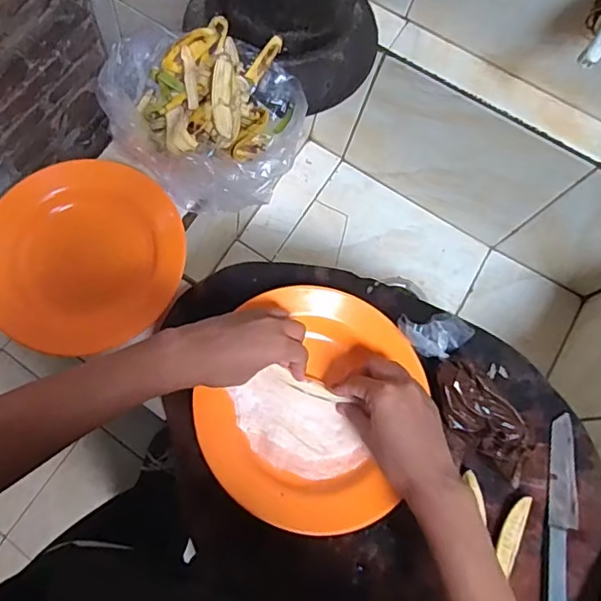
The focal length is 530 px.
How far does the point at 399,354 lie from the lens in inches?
21.03

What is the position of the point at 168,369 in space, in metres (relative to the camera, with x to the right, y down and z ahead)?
(-0.098, 0.050, 0.391)

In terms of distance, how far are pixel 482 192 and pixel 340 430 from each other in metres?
0.484

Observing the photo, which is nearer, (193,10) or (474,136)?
(193,10)

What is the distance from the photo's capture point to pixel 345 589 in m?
0.495

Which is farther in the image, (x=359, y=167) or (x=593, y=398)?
(x=359, y=167)

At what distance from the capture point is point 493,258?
0.940 metres

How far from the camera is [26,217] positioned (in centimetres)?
52.9

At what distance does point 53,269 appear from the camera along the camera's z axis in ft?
1.782

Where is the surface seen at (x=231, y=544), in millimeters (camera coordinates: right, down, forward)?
(-58, 197, 454)

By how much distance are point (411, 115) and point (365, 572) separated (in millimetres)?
584

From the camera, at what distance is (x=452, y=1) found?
639mm

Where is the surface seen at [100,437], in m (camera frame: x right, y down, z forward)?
(-0.471, 0.318, 1.240)

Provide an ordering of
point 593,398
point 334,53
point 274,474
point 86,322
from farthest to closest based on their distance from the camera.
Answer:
point 593,398 → point 334,53 → point 86,322 → point 274,474

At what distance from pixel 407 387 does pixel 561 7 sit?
1.489 feet

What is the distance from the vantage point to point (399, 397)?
0.449 m

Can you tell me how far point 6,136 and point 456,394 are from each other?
3.528 ft

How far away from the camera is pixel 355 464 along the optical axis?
1.687ft

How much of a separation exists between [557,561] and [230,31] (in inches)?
24.47

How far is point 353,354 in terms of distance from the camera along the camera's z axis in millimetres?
552

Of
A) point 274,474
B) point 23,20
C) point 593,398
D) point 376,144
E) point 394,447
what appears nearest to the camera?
point 394,447

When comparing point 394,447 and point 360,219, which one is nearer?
point 394,447

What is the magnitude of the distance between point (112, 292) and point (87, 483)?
0.850 m
